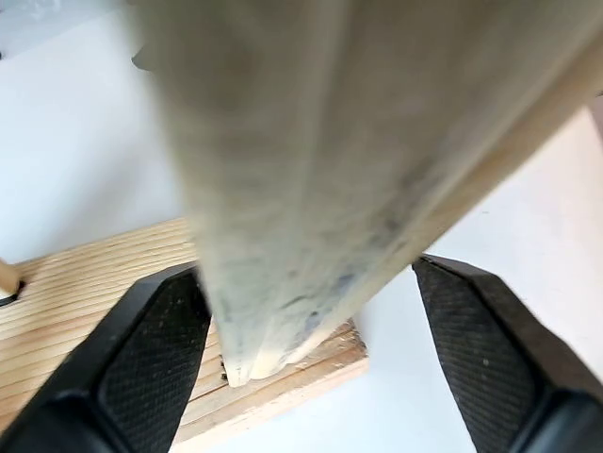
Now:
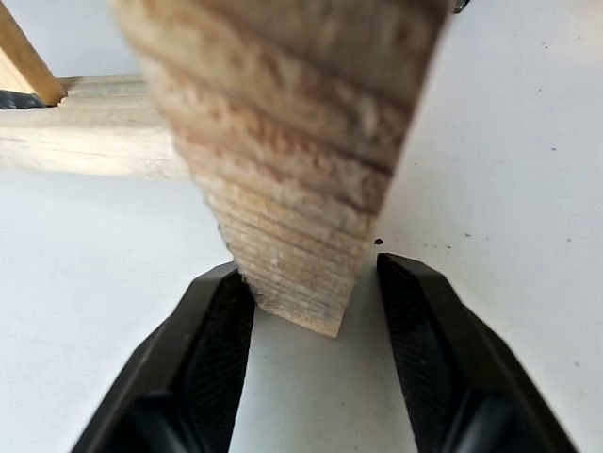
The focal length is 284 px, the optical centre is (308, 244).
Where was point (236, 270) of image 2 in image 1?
on the gripper
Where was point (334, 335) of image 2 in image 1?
out of view
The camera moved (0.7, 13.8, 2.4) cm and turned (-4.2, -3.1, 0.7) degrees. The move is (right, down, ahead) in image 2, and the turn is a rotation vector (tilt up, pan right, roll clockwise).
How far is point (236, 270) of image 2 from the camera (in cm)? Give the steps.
Match in image 1: it moves with the camera, so can't triangulate
Estimated depth ~ 7.5 cm
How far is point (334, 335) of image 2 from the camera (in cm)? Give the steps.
Match in image 1: out of view, so can't triangulate
Estimated depth ~ 8.9 cm
